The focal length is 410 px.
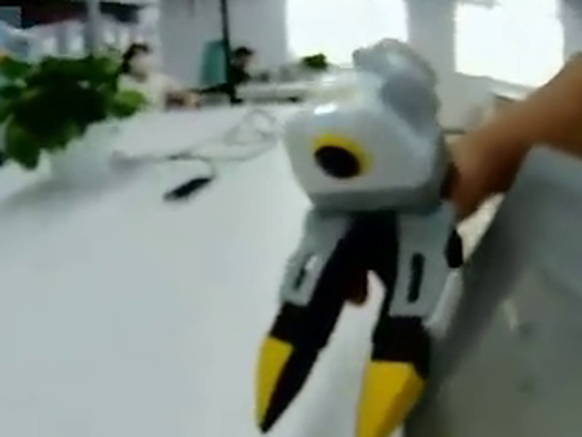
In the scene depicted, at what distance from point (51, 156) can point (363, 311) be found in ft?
2.31

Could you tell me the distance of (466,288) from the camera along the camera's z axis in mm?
281

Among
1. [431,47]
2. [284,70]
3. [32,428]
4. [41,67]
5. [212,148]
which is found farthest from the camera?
[431,47]

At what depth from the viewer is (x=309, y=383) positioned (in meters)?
0.28

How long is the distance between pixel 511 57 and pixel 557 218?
5436mm

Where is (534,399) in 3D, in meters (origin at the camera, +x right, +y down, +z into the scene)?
(0.140, 0.094, 0.186)

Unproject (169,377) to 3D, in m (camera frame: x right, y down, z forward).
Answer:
(-0.090, 0.117, 0.281)

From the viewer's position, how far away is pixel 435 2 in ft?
14.64

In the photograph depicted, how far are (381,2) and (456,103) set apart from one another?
1.56 m

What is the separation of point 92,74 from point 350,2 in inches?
188.46

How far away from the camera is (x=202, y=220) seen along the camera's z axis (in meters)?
0.57

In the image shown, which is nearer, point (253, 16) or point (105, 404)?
point (105, 404)

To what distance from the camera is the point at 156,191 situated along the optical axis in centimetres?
71.5

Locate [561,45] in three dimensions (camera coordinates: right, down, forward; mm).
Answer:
(3533, -2385, 4216)

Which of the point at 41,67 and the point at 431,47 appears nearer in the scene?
the point at 41,67

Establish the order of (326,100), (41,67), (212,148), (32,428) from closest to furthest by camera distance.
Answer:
(326,100) → (32,428) → (41,67) → (212,148)

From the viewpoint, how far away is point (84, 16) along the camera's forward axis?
3039 mm

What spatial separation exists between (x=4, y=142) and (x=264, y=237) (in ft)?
1.89

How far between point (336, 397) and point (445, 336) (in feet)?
0.32

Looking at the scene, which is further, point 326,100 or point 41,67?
point 41,67

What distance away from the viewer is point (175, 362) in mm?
299

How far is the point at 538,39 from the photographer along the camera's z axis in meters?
4.28

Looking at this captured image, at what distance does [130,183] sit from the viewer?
2.527ft
